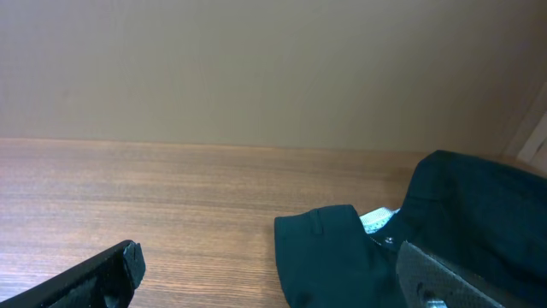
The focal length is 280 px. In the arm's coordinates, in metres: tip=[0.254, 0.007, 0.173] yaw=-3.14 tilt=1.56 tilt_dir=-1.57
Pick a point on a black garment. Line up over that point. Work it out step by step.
Black garment: pixel (472, 215)
Where the gripper would land: below the picture
Offset right in the picture ≈ 0.228 m
Offset up in the picture ≈ 0.181 m
Picture right, in the arm's axes = (cos(yaw), sin(yaw)) = (cos(-3.14), sin(-3.14)) = (-1.000, -0.002)
Picture up, in the arm's axes = (-sin(yaw), cos(yaw)) = (0.002, -1.000)
Move = offset right * picture right + offset up * picture up = 0.228 * (-1.000, -0.002) + 0.181 * (0.002, -1.000) = (-0.228, -0.181) m
New position = tip + move = (0.254, 0.007) + (-0.228, -0.181) = (0.026, -0.174) m
Distance to move = sqrt((-0.228)^2 + (-0.181)^2) = 0.291 m
Lined up to begin with (within 0.02 m)? 0.291 >= 0.02, so no
